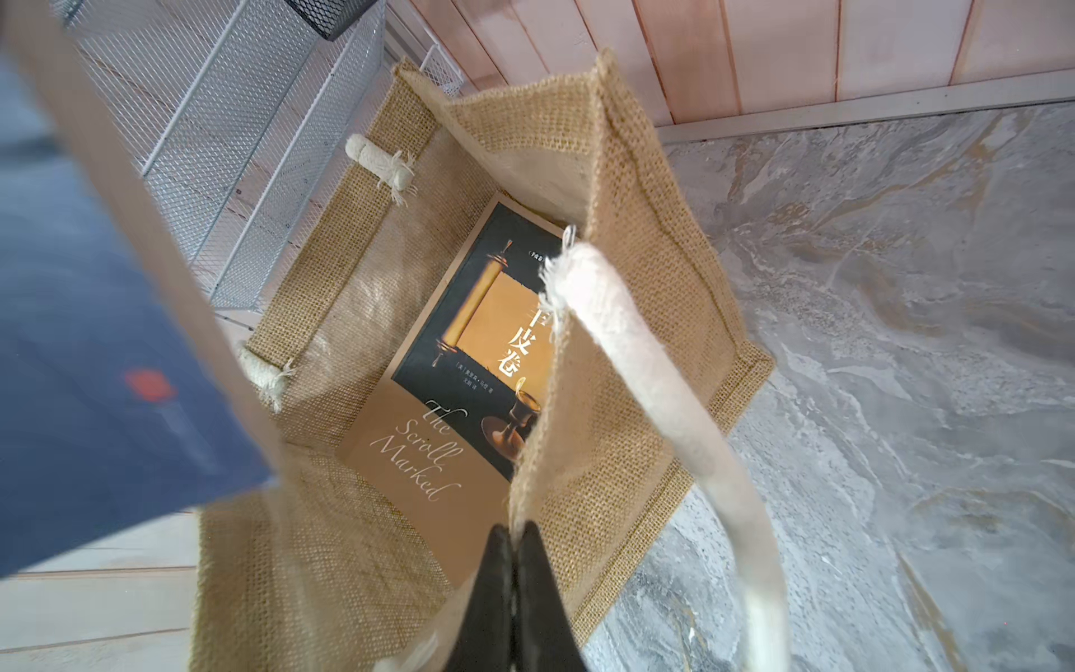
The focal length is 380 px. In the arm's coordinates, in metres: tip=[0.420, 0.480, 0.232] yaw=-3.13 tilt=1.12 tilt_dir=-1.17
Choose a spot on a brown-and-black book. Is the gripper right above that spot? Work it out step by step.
Brown-and-black book: at (466, 362)
Where the gripper would land: (723, 560)
Gap right in the image ≈ -0.097 m
Gap up in the image ≈ 0.103 m
Image right, in the arm's axes = (cos(yaw), sin(yaw)) = (cos(-3.13), sin(-3.13)) = (-1.000, -0.012)
Image up, in the arm's axes = (-sin(yaw), cos(yaw)) = (0.012, -1.000)
Move = gap right × image right + gap up × image up = -0.097 × (-1.000, -0.012) + 0.103 × (0.012, -1.000) = (0.098, -0.102) m
Target = tip + move = (0.420, 0.480) + (0.098, -0.102) = (0.518, 0.378) m
Distance to move = √(0.098² + (-0.102)²) = 0.141 m
Lined up (within 0.02 m)? 0.141 ≥ 0.02, so no
